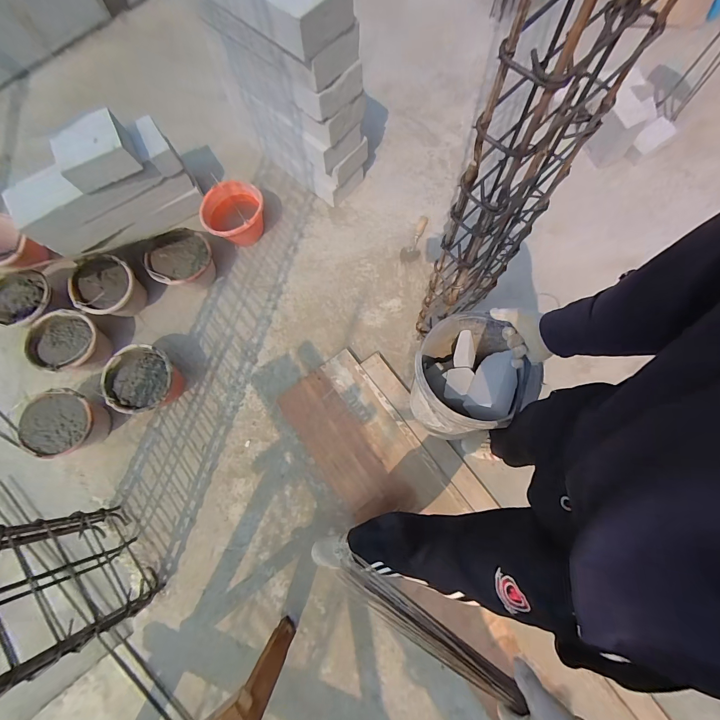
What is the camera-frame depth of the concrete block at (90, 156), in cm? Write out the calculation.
Edges: (59, 170), (129, 135)
Real span parallel to the image plane: about 27.0 cm
Apparent span = sqrt((129 - 59)^2 + (170 - 135)^2) = 78 px
Focal length: about 340 px
Depth = focal length * real span / apparent span = 340 * 27.0 / 78 = 117.7 cm
